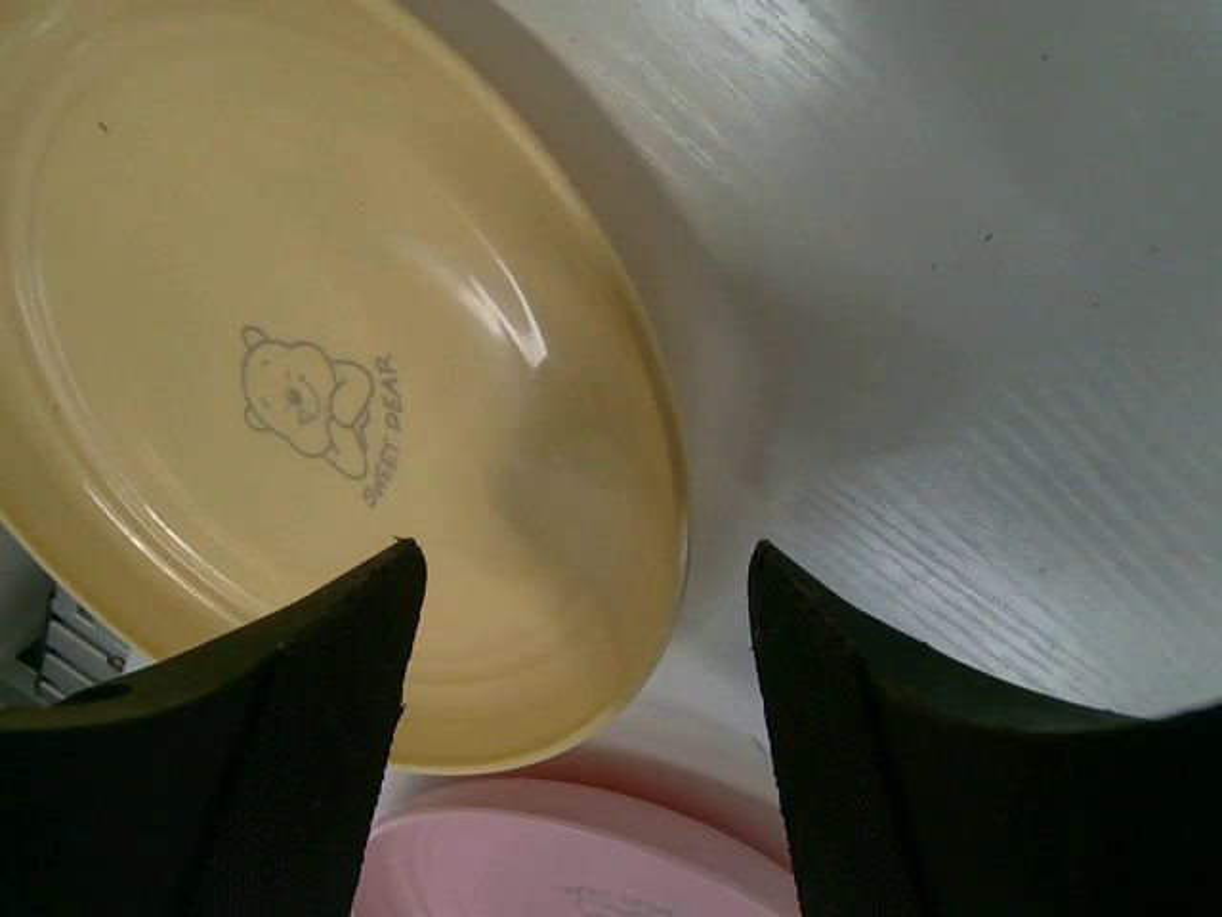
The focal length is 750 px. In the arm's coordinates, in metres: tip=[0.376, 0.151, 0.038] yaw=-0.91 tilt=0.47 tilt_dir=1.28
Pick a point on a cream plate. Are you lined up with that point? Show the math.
Cream plate: pixel (319, 319)
Going straight down, the gripper lands at: (609, 499)
Gap right in the image ≈ -0.068 m
Gap up in the image ≈ 0.035 m
Image right, in the arm's axes = (cos(yaw), sin(yaw)) = (cos(-0.91), sin(-0.91)) = (0.614, -0.790)
Image up, in the arm's axes = (-sin(yaw), cos(yaw)) = (0.790, 0.614)
Move = gap right × image right + gap up × image up = -0.068 × (0.614, -0.790) + 0.035 × (0.790, 0.614) = (-0.014, 0.075) m
Target = tip + move = (0.376, 0.151) + (-0.014, 0.075) = (0.362, 0.226) m
Length of the move = √((-0.014)² + 0.075²) = 0.076 m
Lined up (within 0.02 m)? 0.076 ≥ 0.02, so no
